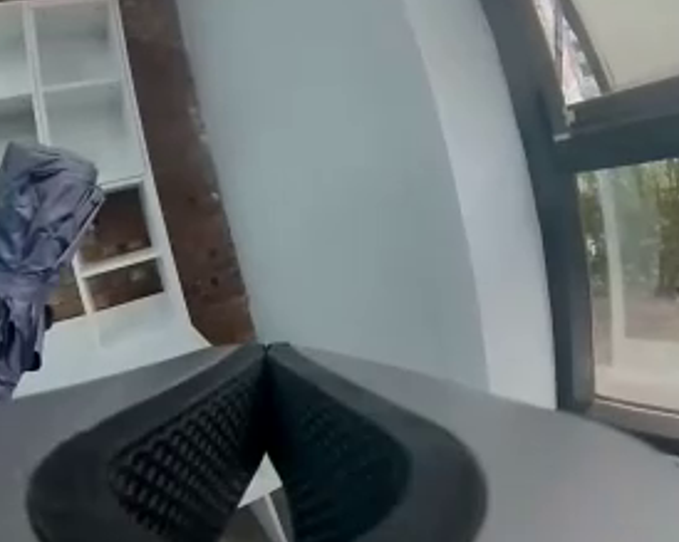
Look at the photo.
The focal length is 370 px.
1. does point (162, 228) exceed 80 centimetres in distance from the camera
yes
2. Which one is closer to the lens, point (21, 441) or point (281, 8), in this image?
point (21, 441)
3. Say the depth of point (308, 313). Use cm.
114 centimetres
